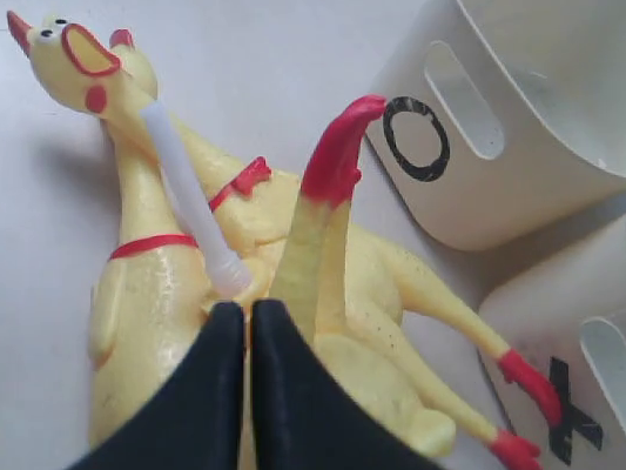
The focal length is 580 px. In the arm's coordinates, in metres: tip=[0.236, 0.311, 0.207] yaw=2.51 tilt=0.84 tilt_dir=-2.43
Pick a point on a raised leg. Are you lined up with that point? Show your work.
Raised leg: at (327, 185)
Where the gripper would land if lowered vertically: (135, 423)
Gap right in the picture ≈ 0.038 m
Gap up in the picture ≈ 0.061 m
Picture right, in the arm's axes = (cos(yaw), sin(yaw)) = (cos(2.51), sin(2.51)) = (-0.807, 0.590)
Picture up, in the arm's axes = (-sin(yaw), cos(yaw)) = (-0.590, -0.807)
Move = gap right · picture right + gap up · picture up = 0.038 · (-0.807, 0.590) + 0.061 · (-0.590, -0.807) = (-0.067, -0.027) m
New position = tip + move = (0.236, 0.311) + (-0.067, -0.027) = (0.169, 0.284) m
Distance to move = √((-0.067)² + (-0.027)²) = 0.072 m
Lined up (within 0.02 m)? 0.072 ≥ 0.02, so no
